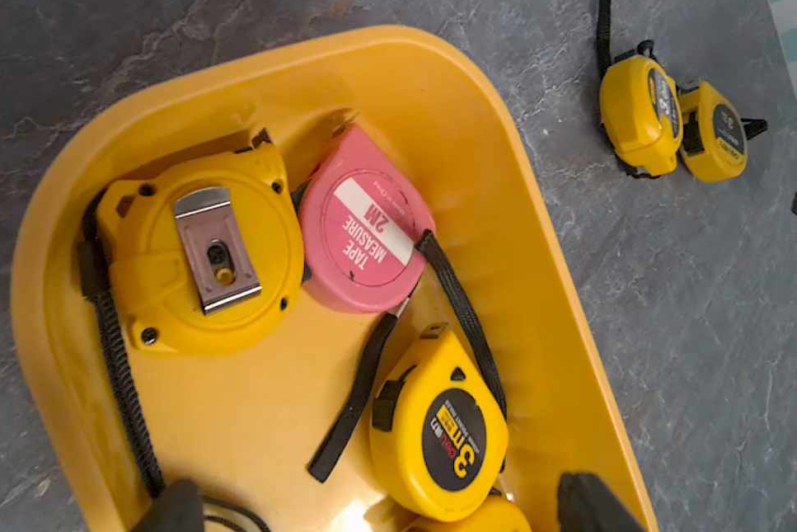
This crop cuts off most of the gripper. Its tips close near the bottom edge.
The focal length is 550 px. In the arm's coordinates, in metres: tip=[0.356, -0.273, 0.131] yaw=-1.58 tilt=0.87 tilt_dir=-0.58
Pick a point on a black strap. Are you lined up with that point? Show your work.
Black strap: at (332, 446)
Where the gripper would land if it went straight down: (197, 425)
Offset right in the picture ≈ 0.051 m
Offset up in the picture ≈ -0.011 m
Picture right, in the arm's axes = (cos(yaw), sin(yaw)) = (cos(-1.58), sin(-1.58)) = (-0.009, -1.000)
Picture up, in the arm's axes = (-sin(yaw), cos(yaw)) = (1.000, -0.009)
Move = offset right * picture right + offset up * picture up = 0.051 * (-0.009, -1.000) + (-0.011) * (1.000, -0.009) = (-0.011, -0.051) m
Goal = tip + move = (0.356, -0.273) + (-0.011, -0.051) = (0.345, -0.324) m
Distance to move = sqrt((-0.011)^2 + (-0.051)^2) = 0.052 m
Lined up (within 0.02 m)? 0.052 >= 0.02, so no
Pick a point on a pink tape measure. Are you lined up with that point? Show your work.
Pink tape measure: at (365, 216)
Where the gripper would land if it went straight down: (197, 425)
Offset right in the picture ≈ 0.052 m
Offset up in the picture ≈ 0.069 m
Picture right, in the arm's axes = (cos(yaw), sin(yaw)) = (cos(-1.58), sin(-1.58)) = (-0.009, -1.000)
Picture up, in the arm's axes = (-sin(yaw), cos(yaw)) = (1.000, -0.009)
Move = offset right * picture right + offset up * picture up = 0.052 * (-0.009, -1.000) + 0.069 * (1.000, -0.009) = (0.069, -0.053) m
Goal = tip + move = (0.356, -0.273) + (0.069, -0.053) = (0.425, -0.326) m
Distance to move = sqrt(0.069^2 + (-0.053)^2) = 0.087 m
Lined up (within 0.02 m)? 0.087 >= 0.02, so no
